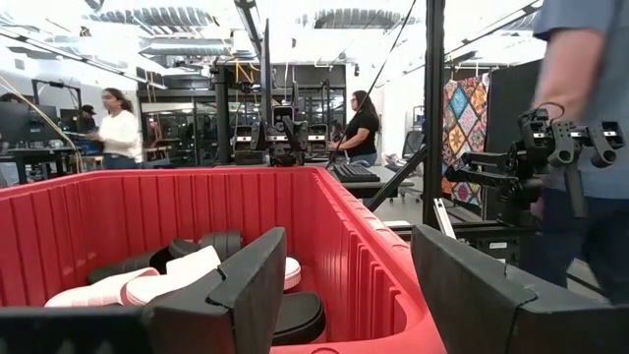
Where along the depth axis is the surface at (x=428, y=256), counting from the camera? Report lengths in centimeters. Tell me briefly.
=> The camera is separated from the surface at (x=428, y=256) by 9 centimeters.
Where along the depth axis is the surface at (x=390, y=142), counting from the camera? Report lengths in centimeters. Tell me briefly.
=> The camera is separated from the surface at (x=390, y=142) by 563 centimeters.
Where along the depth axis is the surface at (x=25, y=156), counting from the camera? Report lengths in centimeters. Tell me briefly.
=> The camera is separated from the surface at (x=25, y=156) by 354 centimeters.
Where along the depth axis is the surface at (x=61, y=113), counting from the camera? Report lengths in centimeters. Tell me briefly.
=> The camera is separated from the surface at (x=61, y=113) by 433 centimeters.
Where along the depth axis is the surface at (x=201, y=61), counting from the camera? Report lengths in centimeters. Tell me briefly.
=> The camera is separated from the surface at (x=201, y=61) by 595 centimeters.
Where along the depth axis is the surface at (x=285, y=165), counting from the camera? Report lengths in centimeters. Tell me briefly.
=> The camera is separated from the surface at (x=285, y=165) by 64 centimeters.
